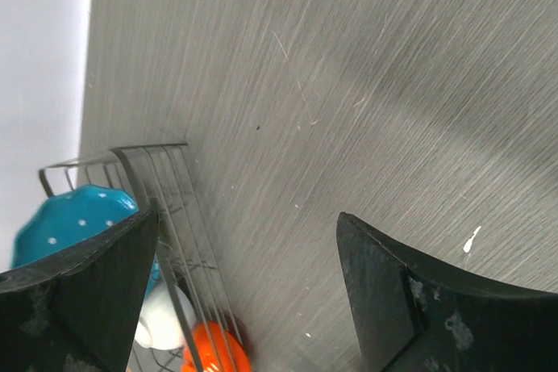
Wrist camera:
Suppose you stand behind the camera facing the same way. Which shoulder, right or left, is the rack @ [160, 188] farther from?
Right
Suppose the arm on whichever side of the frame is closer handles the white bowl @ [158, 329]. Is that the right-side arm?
No
